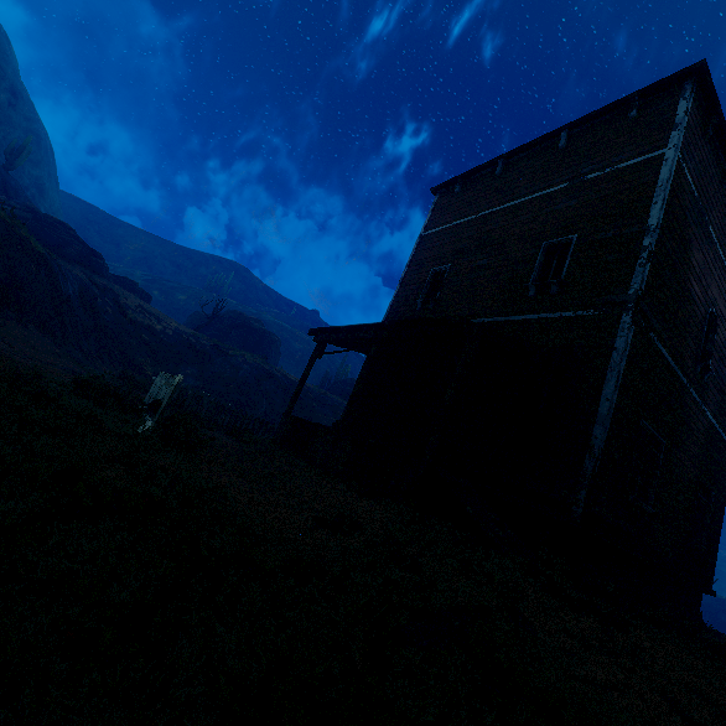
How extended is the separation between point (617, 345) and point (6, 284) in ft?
65.2

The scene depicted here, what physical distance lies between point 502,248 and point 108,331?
2362cm

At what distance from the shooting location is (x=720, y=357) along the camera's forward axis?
34.0ft

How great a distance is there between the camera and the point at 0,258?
15.5 metres

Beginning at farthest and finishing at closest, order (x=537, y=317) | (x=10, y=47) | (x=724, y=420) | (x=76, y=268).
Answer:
1. (x=10, y=47)
2. (x=76, y=268)
3. (x=724, y=420)
4. (x=537, y=317)

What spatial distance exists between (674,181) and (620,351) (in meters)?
4.31

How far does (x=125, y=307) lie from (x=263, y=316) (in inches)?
1538

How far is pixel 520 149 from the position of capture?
1214cm

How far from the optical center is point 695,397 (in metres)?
9.35

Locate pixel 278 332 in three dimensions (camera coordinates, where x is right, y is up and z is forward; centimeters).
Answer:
(-1380, 496, 6518)

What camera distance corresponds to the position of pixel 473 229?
12.4 m

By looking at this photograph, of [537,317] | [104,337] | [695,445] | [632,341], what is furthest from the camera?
[104,337]

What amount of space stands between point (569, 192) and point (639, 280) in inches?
148

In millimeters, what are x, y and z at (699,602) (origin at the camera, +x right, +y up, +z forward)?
(9023, -6428, 10331)

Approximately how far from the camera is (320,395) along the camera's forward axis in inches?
1320

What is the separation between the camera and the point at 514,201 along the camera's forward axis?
1150cm

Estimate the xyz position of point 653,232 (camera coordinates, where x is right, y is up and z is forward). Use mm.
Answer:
(5782, 2601, 7714)

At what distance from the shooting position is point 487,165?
1322 cm

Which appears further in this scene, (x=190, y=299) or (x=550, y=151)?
(x=190, y=299)

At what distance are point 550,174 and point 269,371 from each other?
81.4ft

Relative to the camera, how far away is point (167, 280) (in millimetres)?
70542

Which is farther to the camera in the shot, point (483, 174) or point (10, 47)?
point (10, 47)

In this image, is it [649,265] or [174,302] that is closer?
[649,265]
